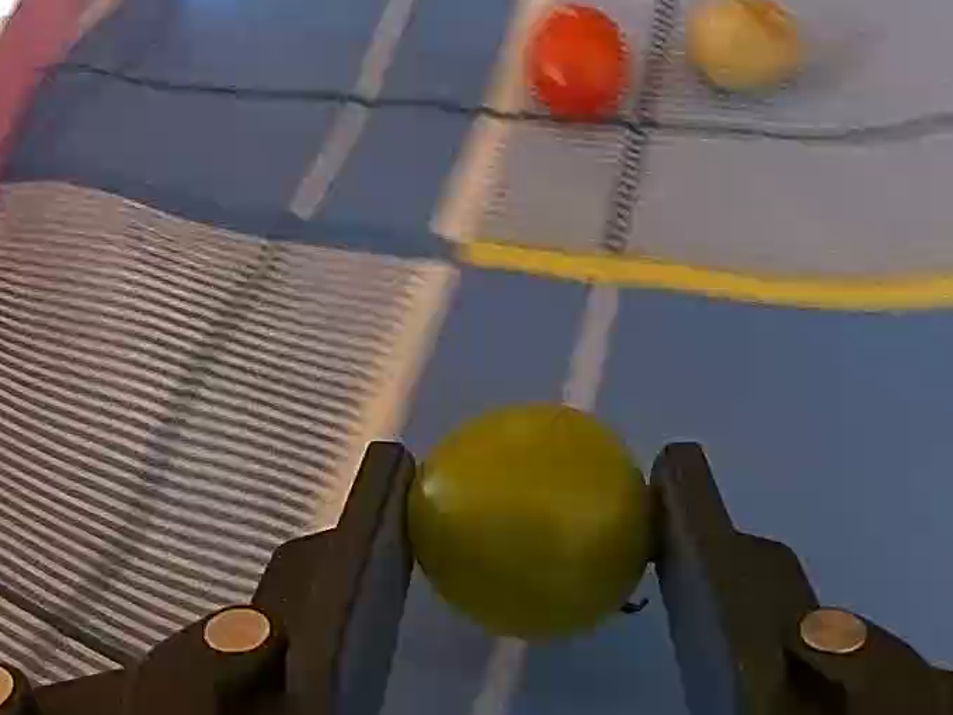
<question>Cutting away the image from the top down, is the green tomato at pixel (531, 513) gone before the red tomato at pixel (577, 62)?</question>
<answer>no</answer>
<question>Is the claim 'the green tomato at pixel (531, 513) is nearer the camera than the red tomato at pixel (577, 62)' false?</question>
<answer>no</answer>
